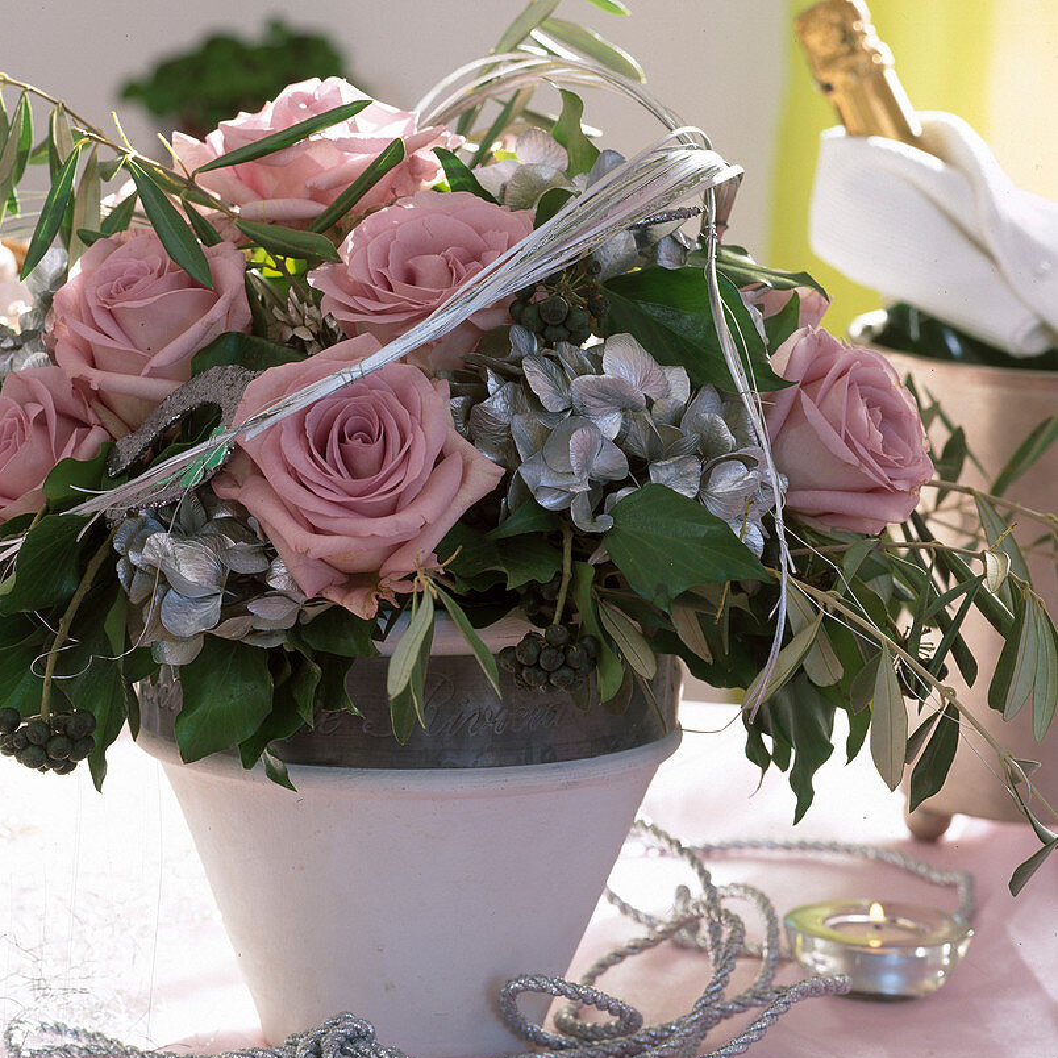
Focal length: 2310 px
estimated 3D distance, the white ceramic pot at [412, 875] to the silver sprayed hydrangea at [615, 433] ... 0.160 m
